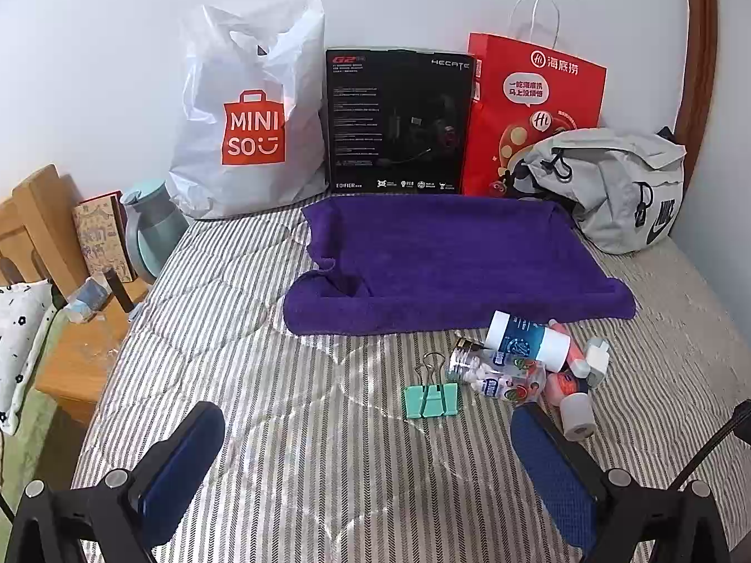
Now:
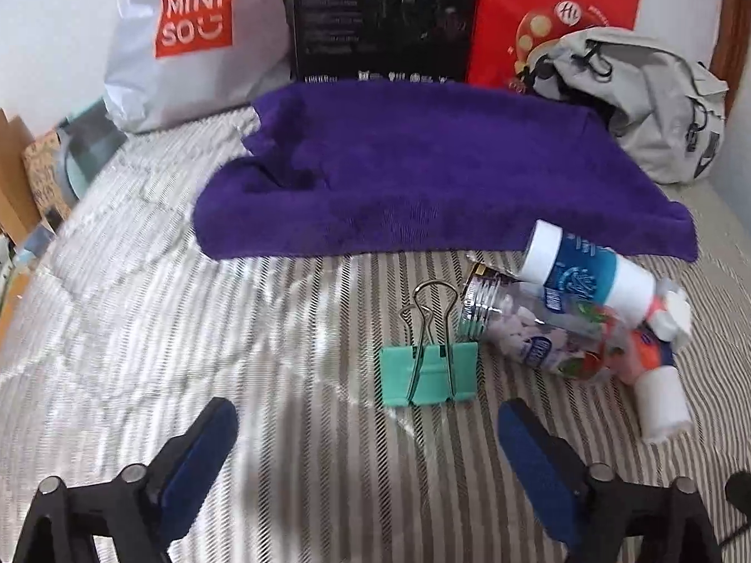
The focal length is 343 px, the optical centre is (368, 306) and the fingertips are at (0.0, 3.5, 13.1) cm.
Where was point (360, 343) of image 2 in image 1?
[393, 385]
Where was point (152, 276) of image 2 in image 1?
[249, 343]
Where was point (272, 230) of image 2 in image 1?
[336, 321]
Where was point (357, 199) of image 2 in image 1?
[389, 303]
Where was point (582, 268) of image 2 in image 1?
[520, 339]
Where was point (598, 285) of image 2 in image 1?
[531, 348]
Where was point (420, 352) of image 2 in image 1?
[426, 388]
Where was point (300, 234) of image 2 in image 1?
[354, 323]
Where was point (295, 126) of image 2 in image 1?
[335, 237]
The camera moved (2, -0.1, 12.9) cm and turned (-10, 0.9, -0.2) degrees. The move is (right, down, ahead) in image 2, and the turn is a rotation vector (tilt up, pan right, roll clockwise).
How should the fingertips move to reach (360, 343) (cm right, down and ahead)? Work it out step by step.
Same point in image 1: (393, 385)
Lens distortion: small
With the camera's turn undone = (393, 385) rotated by (10, -0.9, 0.2) degrees = (387, 324)
Shift in x = 387 − 360 = 27 px
Pixels from centre = 387 − 368 = 19 px
Depth = (focal length × move right − pixels from centre × move ahead) ÷ shift = (343 × 2 − 19 × 12.9) ÷ 27 = (686 − 245.1) ÷ 27 = 440.9 ÷ 27 = 16.3 cm
Right of the camera = (x − centre x) × depth ÷ focal length = (360 − 368) × 16.3 ÷ 343 = -0.4 cm
Down from the camera = (y − centre y) × depth ÷ focal length = (343 − 306) × 16.3 ÷ 343 = 1.8 cm
Offset = (right, down, depth) − fingertips = (-0.4, 1.8, 16.3) − (0.0, 3.5, 13.1) = (-0.4, -1.7, 3.2) cm
Between the fingers? no
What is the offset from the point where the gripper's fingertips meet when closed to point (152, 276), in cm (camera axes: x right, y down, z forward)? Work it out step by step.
Same point in image 1: (249, 343)
Lens distortion: too large to triangulate
Depth ≈ 18.7 cm
Right of the camera ≈ -13.9 cm
Down from the camera ≈ -1.9 cm
Offset = (right, down, depth) − fingertips = (-13.9, -1.9, 18.7) − (0.0, 3.5, 13.1) = (-13.9, -5.4, 5.6) cm
Between the fingers? no
